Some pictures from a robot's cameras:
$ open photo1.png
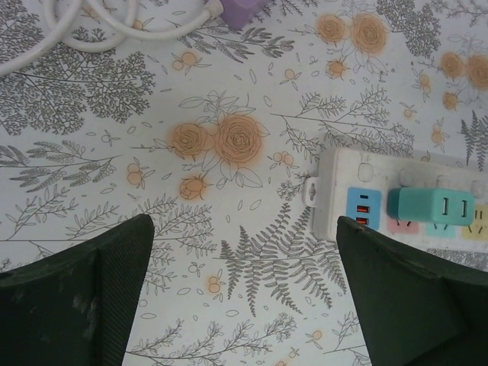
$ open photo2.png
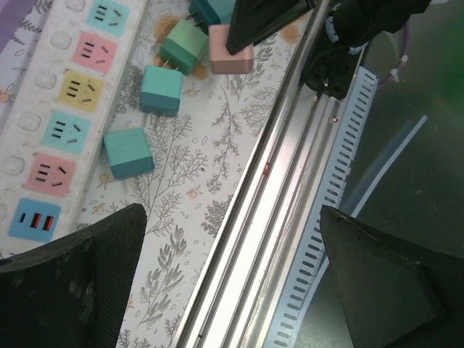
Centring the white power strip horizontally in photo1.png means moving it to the left.
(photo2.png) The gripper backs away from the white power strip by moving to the right.
